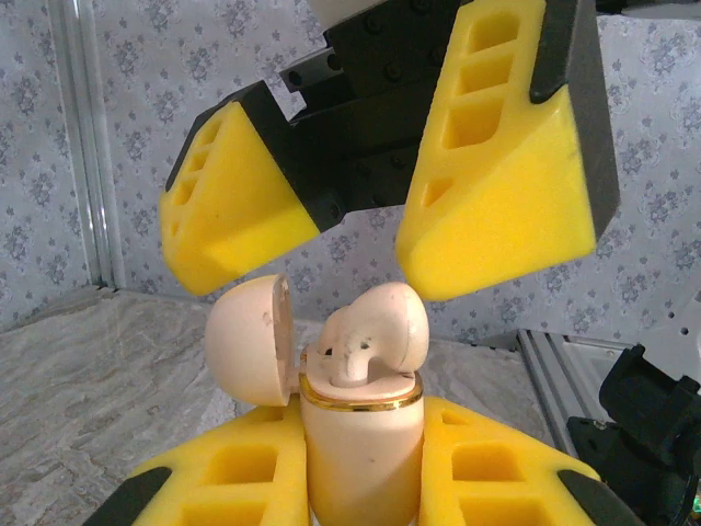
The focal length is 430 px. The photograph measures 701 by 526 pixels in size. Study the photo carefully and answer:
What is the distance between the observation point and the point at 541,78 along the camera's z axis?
0.217ft

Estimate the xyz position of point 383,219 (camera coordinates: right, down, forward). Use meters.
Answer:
(0.056, -0.068, 0.672)

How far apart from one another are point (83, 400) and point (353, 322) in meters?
0.51

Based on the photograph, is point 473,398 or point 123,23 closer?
point 473,398

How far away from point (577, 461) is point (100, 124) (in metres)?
0.80

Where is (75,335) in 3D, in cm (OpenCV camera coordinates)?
(-36.6, 9.7, 57.1)

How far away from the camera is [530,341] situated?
676 mm

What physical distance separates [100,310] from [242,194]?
611 millimetres

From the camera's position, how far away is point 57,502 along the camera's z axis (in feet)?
1.16

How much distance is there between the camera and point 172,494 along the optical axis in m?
0.06

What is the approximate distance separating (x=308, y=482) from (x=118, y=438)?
43.7 cm

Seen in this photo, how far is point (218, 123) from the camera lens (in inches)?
5.57

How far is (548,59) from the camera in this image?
0.07 m

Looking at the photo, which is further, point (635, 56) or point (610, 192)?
point (635, 56)

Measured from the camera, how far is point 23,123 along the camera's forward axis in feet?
1.93

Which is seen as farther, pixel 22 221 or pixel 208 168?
pixel 22 221

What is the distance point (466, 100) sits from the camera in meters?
0.07

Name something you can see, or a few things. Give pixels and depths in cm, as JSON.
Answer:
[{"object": "case", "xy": [362, 439], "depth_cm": 6.4}]
